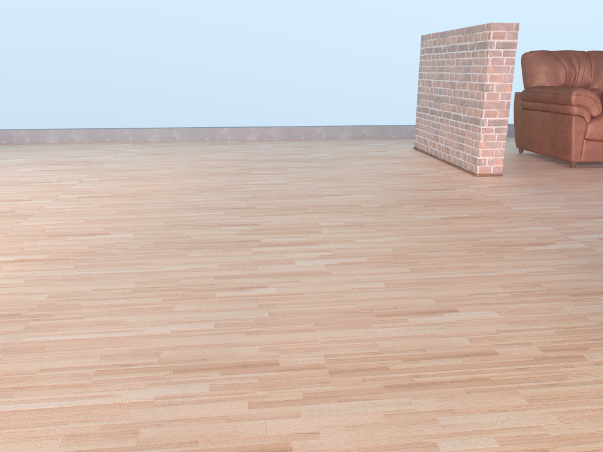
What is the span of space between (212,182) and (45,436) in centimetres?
262

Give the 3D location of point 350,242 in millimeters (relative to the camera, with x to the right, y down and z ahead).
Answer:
(223, 76, 2369)

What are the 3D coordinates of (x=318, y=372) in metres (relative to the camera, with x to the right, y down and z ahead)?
(0.04, 0.38, 1.35)

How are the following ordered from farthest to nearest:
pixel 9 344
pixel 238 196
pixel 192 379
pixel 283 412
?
pixel 238 196
pixel 9 344
pixel 192 379
pixel 283 412

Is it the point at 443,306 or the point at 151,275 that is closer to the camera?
the point at 443,306

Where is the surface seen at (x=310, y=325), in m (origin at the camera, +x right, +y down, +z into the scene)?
(0.03, 0.31, 1.61)

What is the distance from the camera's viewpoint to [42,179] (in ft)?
12.1

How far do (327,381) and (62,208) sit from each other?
220cm

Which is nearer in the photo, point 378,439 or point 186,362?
point 378,439

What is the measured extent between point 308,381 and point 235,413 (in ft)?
0.69

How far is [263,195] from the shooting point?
3261 millimetres

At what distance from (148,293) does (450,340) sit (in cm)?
102

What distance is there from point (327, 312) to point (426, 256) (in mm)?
691

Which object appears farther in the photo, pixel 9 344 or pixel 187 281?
pixel 187 281

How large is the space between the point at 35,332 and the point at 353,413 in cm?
99

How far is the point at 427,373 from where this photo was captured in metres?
1.35

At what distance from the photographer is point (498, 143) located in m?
3.78

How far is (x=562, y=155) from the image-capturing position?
4230 mm

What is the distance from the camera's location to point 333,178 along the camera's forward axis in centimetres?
377

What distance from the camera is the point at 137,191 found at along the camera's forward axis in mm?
3348

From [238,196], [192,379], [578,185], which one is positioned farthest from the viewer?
[578,185]

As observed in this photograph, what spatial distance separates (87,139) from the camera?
219 inches

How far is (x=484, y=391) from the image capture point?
1278mm
